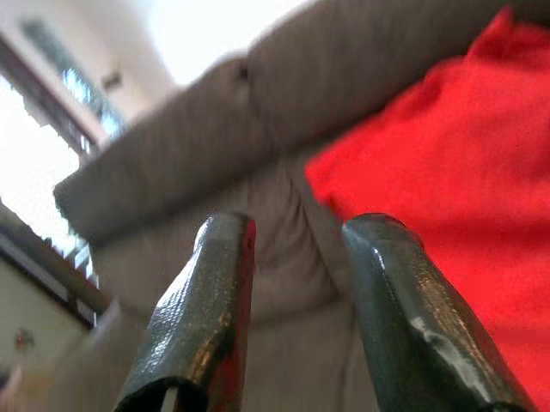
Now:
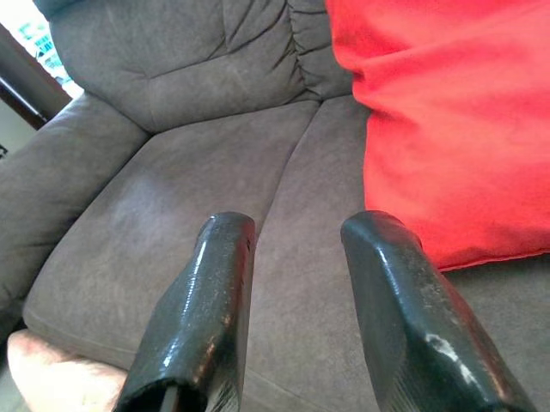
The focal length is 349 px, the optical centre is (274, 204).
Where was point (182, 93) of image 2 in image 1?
hidden
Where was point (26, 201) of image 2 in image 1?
out of view
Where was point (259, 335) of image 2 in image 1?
out of view
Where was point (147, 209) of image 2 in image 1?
out of view
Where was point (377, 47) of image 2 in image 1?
hidden
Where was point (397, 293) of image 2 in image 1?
on the gripper
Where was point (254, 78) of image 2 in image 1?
[287, 289]
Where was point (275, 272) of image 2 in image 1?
out of view
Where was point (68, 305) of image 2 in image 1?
out of view
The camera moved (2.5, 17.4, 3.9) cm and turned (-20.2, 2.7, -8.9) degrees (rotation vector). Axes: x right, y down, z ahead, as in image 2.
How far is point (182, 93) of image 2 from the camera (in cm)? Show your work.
In image 1: hidden, so can't triangulate
Estimated depth ≈ 79.9 cm
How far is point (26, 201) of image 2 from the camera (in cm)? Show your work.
In image 1: out of view, so can't triangulate
Estimated depth ≈ 73.5 cm
